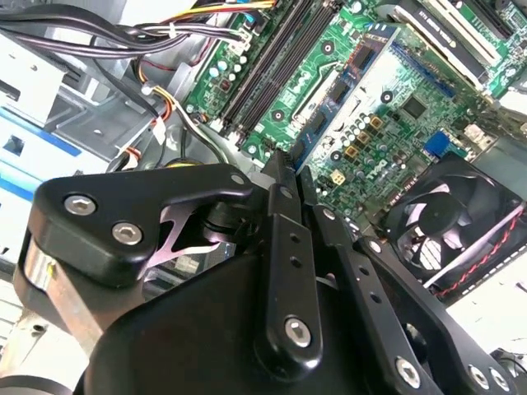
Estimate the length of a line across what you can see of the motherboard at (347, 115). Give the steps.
Real size: about 26.3 cm
Opposite edges: (193, 115), (499, 115)
Size in the image = 499 - 193 = 306 px
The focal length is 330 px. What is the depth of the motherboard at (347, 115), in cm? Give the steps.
Depth = focal length * real size / size in the image = 330 * 26.3 / 306 = 28.4 cm
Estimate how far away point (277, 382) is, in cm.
6.1
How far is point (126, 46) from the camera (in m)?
0.224
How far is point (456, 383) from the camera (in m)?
0.078
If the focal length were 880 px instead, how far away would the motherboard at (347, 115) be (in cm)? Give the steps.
Depth = focal length * real size / size in the image = 880 * 26.3 / 306 = 75.6 cm
